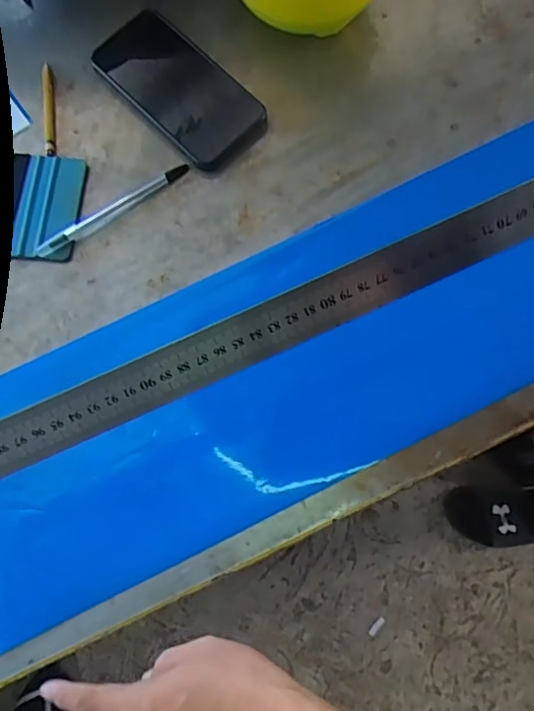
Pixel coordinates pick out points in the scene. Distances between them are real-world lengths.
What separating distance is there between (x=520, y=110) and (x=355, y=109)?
14.6 centimetres

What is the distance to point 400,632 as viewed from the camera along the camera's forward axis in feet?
3.564

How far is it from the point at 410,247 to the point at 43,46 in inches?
17.70

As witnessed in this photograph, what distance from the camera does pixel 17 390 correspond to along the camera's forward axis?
45.7 centimetres

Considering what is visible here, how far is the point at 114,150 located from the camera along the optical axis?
51.2 centimetres

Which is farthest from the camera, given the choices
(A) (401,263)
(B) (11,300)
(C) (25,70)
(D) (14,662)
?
(C) (25,70)

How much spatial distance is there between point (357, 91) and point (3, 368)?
39.3cm

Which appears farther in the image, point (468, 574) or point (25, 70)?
point (468, 574)

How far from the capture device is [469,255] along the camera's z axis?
0.292 meters

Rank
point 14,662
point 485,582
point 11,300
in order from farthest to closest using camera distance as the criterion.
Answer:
1. point 485,582
2. point 11,300
3. point 14,662

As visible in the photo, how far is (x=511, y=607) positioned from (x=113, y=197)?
105.4 centimetres

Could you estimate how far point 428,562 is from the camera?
1115 millimetres

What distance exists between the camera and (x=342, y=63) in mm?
521

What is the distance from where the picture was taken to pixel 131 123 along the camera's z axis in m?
0.519

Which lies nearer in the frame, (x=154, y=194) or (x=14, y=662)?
(x=14, y=662)

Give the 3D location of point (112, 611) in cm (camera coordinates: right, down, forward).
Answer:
(-11.5, 19.1, 42.4)

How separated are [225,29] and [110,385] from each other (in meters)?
0.404

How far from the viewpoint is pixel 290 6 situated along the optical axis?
1.551 ft

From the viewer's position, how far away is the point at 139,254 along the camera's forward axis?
1.598 ft

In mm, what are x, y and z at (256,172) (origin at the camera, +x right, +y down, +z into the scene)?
(-9, -161, 499)

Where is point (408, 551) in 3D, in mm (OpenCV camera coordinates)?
(279, 388, 1117)

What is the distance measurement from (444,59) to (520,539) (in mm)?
906

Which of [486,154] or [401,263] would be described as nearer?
[401,263]
